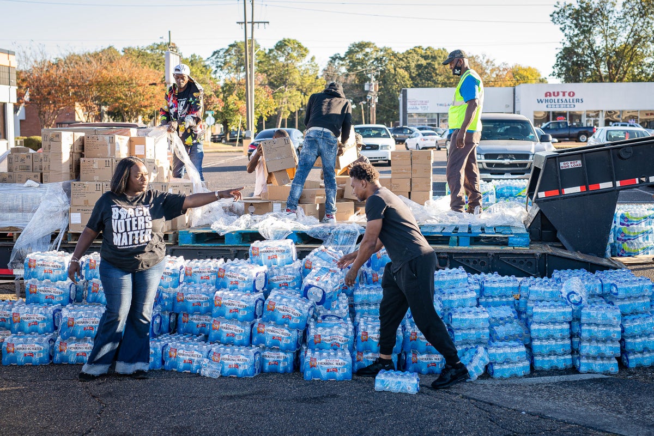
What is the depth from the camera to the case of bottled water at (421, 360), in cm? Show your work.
Opposite edges: (403, 355), (445, 361)
Physical size parallel to the image plane ≈ 36.5 cm
Apparent size = √((445 - 403)² + (361 - 355)²) = 42 px
Focal length ≈ 660 px
Depth = focal length · physical size / apparent size = 660 · 36.5 / 42 = 573.6 cm
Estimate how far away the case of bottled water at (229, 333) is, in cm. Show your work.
Opposite edges: (208, 329), (250, 333)
Physical size parallel to the image plane ≈ 37.4 cm
Apparent size = √((250 - 208)² + (333 - 329)²) = 42 px
Depth = focal length · physical size / apparent size = 660 · 37.4 / 42 = 587.7 cm
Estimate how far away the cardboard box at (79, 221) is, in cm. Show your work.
Opposite edges: (80, 206), (80, 232)
Physical size parallel to the image plane ≈ 31.9 cm
Apparent size = 232 - 206 = 26 px
Depth = focal length · physical size / apparent size = 660 · 31.9 / 26 = 809.8 cm
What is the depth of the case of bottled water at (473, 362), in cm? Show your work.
Opposite edges: (468, 348), (481, 375)
Physical size parallel to the image plane ≈ 24.5 cm
Apparent size = √((481 - 468)² + (375 - 348)²) = 30 px
Depth = focal length · physical size / apparent size = 660 · 24.5 / 30 = 539.0 cm
